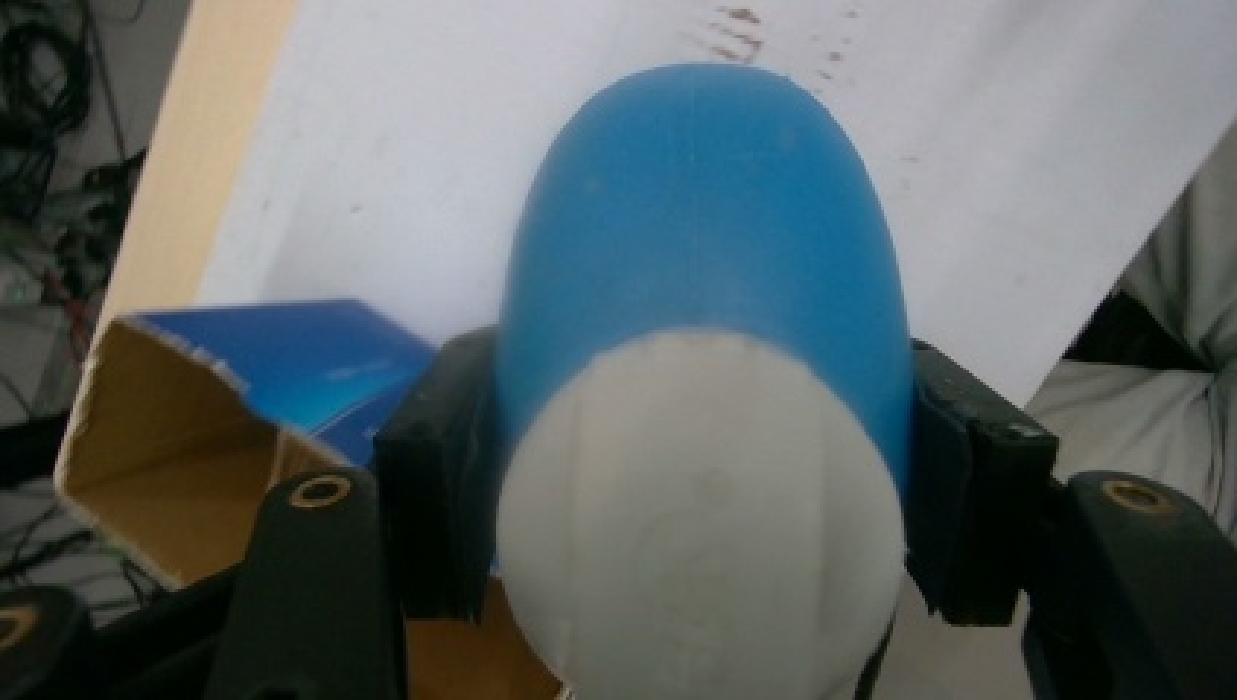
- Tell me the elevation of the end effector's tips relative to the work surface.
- The drop is 26.5 cm.
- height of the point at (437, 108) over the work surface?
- Its height is 0.0 cm.
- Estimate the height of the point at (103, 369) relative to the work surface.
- Its height is 15.6 cm.
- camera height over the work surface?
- The camera is at 37.5 cm.
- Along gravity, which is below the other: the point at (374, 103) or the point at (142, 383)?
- The point at (374, 103) is lower.
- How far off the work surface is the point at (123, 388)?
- Its height is 14.4 cm.
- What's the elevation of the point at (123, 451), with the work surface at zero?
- It's 13.7 cm up.
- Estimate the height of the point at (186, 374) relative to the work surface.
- Its height is 11.3 cm.
